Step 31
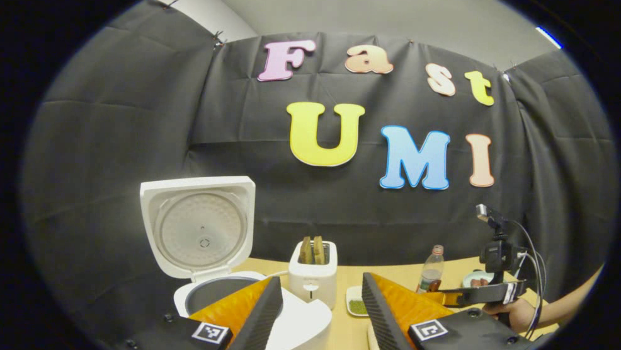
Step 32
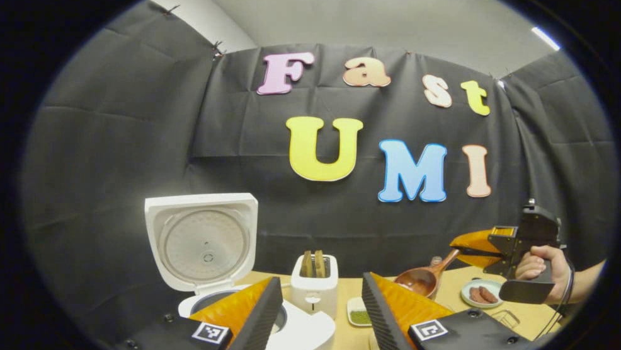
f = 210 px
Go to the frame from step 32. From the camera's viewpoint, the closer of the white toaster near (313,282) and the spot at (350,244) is the white toaster near (313,282).
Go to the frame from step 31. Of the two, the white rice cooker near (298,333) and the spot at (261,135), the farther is the spot at (261,135).
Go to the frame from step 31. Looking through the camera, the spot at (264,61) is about 0.93 m away.
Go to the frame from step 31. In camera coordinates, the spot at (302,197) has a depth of 0.89 m.
